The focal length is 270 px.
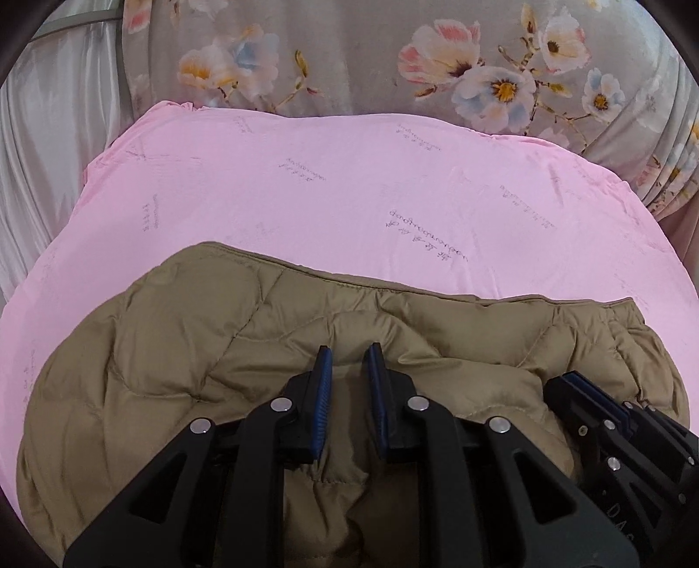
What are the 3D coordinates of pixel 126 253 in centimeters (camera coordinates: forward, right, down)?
(22.7, -25.4, -3.3)

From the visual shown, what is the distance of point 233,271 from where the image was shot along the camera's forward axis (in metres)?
0.14

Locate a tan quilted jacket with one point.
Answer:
(218, 341)

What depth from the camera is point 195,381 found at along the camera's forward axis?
0.10 m

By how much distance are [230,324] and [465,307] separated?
0.384 feet

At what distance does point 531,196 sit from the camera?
0.35 meters

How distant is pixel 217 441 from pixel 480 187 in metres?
0.42

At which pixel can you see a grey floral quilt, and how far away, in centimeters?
[350,56], 42.0 centimeters

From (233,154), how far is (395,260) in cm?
33.2

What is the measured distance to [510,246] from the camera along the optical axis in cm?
26.8

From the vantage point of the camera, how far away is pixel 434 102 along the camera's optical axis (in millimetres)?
499

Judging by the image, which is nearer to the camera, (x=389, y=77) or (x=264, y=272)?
(x=264, y=272)

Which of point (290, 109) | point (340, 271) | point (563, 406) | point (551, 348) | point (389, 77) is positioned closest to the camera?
point (563, 406)

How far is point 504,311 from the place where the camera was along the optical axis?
5.12 inches

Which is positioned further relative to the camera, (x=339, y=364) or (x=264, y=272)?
(x=264, y=272)

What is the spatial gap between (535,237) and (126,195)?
60.1 centimetres

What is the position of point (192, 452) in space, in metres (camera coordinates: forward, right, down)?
(0.051, -0.041, 0.044)

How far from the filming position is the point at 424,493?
0.151 feet

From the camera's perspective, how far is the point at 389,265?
0.24 metres

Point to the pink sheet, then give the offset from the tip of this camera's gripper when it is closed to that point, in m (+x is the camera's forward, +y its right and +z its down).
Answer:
[350,196], offset (0.185, 0.001, -0.139)
